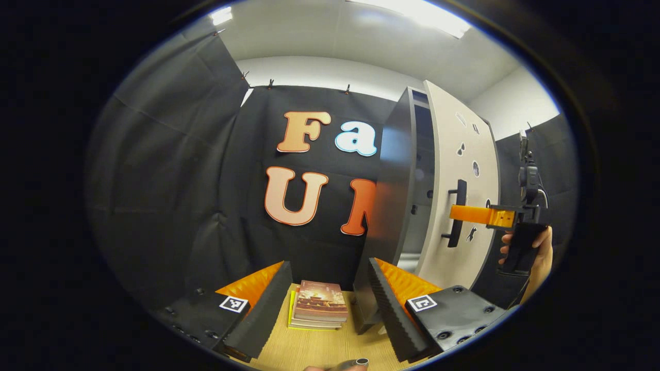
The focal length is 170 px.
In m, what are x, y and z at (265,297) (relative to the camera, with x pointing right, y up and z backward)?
(-0.042, -0.083, -0.080)

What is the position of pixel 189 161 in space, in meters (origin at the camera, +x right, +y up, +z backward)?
(-0.596, 0.126, -0.507)

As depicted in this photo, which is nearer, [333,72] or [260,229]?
[260,229]

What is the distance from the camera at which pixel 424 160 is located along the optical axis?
62.0cm

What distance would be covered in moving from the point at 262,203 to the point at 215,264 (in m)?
0.471

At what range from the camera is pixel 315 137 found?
79.8 centimetres

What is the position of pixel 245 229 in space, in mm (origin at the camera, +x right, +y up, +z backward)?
(-447, -258, -771)

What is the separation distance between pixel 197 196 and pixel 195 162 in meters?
0.175

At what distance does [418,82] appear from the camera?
4.391 feet

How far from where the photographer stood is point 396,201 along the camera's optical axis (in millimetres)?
402

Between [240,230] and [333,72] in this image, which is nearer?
[240,230]

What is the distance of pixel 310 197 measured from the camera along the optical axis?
2.436ft

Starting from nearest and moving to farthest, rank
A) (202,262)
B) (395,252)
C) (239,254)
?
(395,252) < (202,262) < (239,254)

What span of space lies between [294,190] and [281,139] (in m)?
0.313

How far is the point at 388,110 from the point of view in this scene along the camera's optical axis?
2.811ft

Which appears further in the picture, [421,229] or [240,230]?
[240,230]

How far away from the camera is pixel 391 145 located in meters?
0.524

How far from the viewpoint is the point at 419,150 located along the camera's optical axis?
24.69 inches

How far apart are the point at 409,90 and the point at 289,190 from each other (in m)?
0.684

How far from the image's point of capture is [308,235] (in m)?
0.727

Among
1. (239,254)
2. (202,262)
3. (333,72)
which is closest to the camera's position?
(202,262)

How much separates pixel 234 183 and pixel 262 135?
0.334m

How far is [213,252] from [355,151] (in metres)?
0.929
